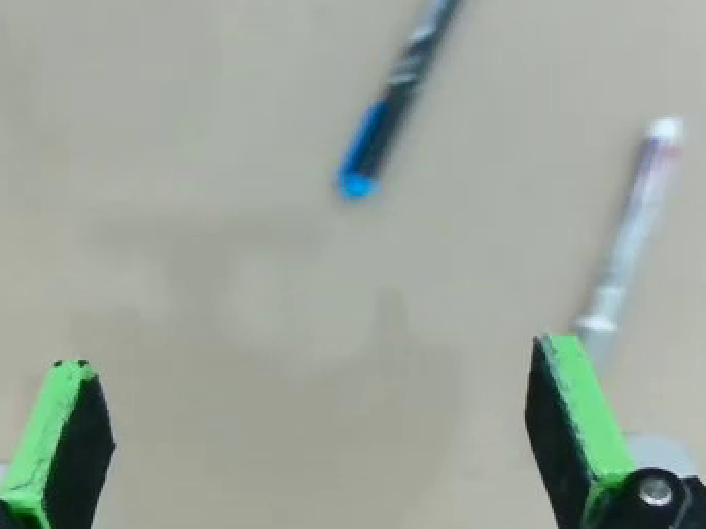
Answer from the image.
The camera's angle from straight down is 13°.
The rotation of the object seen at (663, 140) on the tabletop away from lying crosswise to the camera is 66°.
